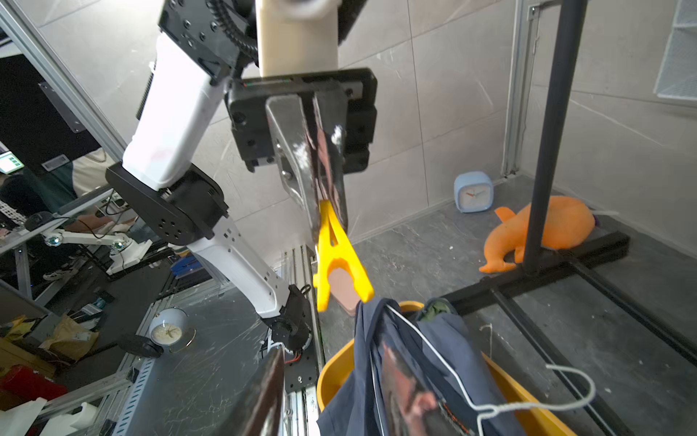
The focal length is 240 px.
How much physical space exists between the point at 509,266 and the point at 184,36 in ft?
2.062

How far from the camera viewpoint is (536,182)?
37.8 centimetres

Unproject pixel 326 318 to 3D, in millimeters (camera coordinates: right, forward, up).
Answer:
(-23, 594, -227)

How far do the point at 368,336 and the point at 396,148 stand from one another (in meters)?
0.506

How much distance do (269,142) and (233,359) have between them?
23.09 inches

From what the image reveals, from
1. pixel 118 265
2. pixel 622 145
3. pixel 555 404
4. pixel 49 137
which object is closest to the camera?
pixel 555 404

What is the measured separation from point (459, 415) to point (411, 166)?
0.600 m

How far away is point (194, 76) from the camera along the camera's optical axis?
0.222 m

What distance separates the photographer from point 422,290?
0.563m

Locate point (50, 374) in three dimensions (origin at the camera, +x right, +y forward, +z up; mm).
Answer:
(-2148, 1831, -1092)

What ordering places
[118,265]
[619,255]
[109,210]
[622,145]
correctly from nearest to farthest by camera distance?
[619,255]
[622,145]
[109,210]
[118,265]

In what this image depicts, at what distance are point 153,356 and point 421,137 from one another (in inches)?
36.57

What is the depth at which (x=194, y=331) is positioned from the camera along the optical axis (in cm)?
69.3

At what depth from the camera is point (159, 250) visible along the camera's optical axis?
1119 mm

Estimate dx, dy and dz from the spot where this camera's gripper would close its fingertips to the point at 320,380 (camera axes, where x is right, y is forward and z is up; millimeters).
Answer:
(-28, 329, -211)

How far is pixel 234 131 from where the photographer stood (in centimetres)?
16.1

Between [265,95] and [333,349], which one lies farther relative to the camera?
[333,349]

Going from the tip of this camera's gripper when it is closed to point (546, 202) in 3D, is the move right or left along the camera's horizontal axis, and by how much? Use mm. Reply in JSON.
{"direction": "right", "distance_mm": 333}

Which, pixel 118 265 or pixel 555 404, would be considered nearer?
pixel 555 404

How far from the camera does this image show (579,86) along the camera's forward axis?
0.542m

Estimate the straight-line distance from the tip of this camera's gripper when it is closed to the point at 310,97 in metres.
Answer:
0.134

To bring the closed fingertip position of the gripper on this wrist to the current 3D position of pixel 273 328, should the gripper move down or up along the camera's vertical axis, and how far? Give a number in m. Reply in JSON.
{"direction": "down", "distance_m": 0.148}

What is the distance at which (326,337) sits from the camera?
55.7 centimetres

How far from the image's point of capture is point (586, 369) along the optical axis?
0.374 metres

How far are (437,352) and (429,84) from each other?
0.595 meters

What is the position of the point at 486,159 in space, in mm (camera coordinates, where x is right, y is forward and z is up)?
(484, 780, 176)

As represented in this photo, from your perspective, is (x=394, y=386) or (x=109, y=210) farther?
(x=109, y=210)
